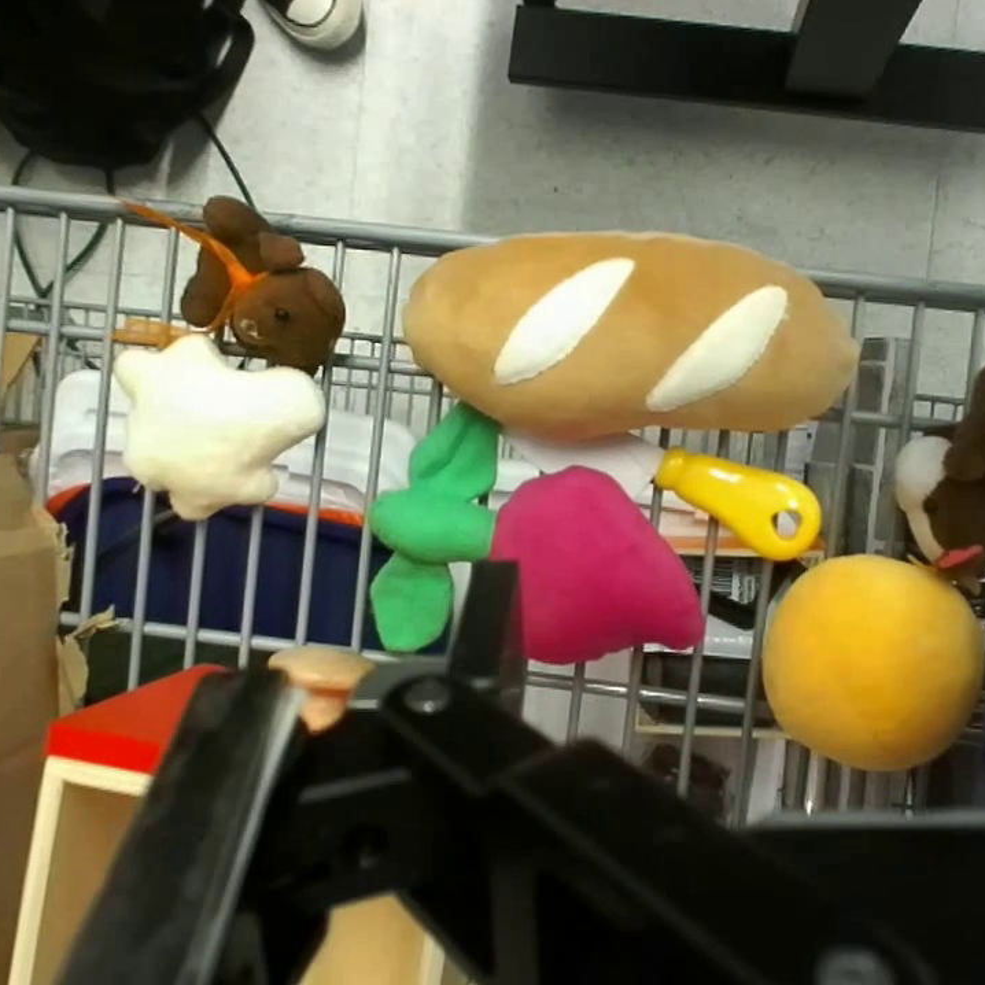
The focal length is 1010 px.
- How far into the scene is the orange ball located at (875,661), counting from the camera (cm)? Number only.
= 29
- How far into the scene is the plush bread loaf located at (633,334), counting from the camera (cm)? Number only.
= 29
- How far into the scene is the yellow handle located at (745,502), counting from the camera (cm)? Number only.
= 33
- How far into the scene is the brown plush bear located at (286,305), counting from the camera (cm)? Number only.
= 32
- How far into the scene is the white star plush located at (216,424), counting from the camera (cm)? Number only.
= 33
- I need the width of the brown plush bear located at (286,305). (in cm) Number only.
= 4
